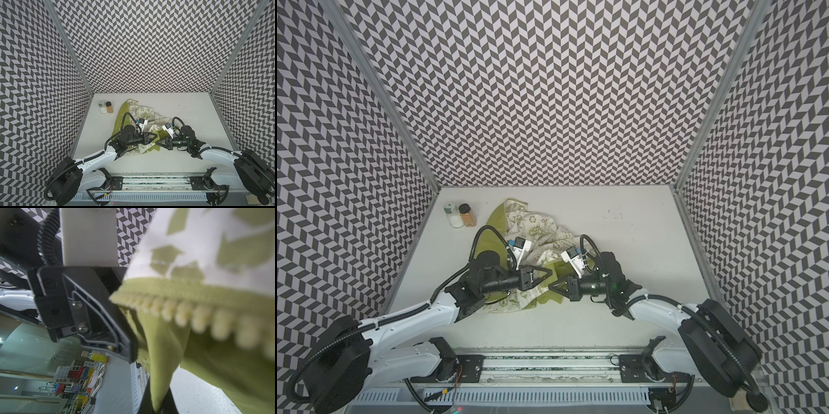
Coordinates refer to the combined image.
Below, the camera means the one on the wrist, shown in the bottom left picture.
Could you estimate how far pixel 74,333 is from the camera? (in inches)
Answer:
about 5.3 in
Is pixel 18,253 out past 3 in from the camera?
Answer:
yes
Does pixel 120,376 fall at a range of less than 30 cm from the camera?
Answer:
no
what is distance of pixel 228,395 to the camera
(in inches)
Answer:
about 4.9 in
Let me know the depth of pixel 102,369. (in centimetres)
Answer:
about 67.5 cm
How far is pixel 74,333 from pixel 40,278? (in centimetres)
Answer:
about 5.9 cm
